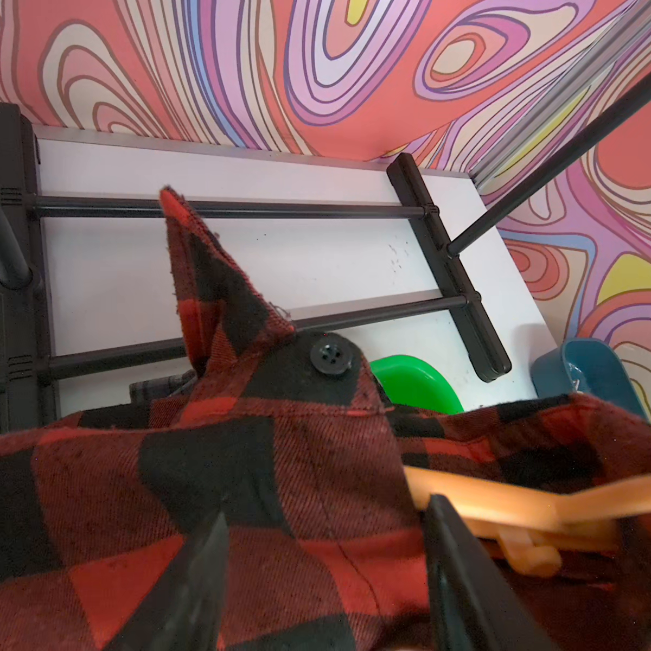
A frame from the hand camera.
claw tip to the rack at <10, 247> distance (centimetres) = 30
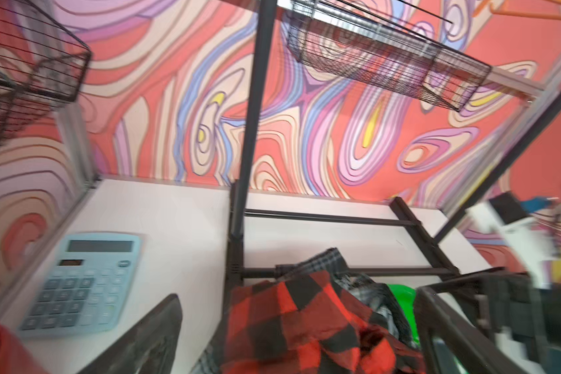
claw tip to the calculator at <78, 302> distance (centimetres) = 42
